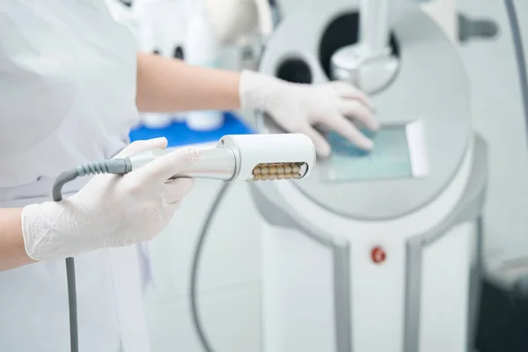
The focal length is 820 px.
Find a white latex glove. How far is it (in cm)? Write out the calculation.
Position in the image: (110, 207)
Endpoints: (25, 247), (198, 156)
Size in pixels = √((198 − 25)² + (247 − 156)²) = 195 px
Actual size ≈ 27.2 cm
Distance = focal length × actual size / size in pixels = 820 × 27.2 / 195 = 114.4 cm
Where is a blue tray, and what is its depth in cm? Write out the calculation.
Position in the image: (189, 135)
Endpoints: (130, 136), (250, 128)
Size in pixels = √((250 − 130)² + (136 − 128)²) = 120 px
Actual size ≈ 29.0 cm
Distance = focal length × actual size / size in pixels = 820 × 29.0 / 120 = 198.2 cm
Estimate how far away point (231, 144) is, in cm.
113.8
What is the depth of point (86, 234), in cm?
115.0
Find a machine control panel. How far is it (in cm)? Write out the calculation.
Position in the image: (382, 157)
Endpoints: (328, 164), (425, 147)
Size in pixels = √((425 − 328)² + (164 − 147)²) = 98 px
Actual size ≈ 17.2 cm
Distance = focal length × actual size / size in pixels = 820 × 17.2 / 98 = 143.9 cm
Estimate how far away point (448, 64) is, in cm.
145.7
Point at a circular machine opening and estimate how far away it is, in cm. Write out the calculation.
Position in the image: (294, 70)
Endpoints: (277, 68), (311, 74)
Size in pixels = √((311 − 277)² + (74 − 68)²) = 35 px
Actual size ≈ 6.5 cm
Distance = focal length × actual size / size in pixels = 820 × 6.5 / 35 = 152.3 cm
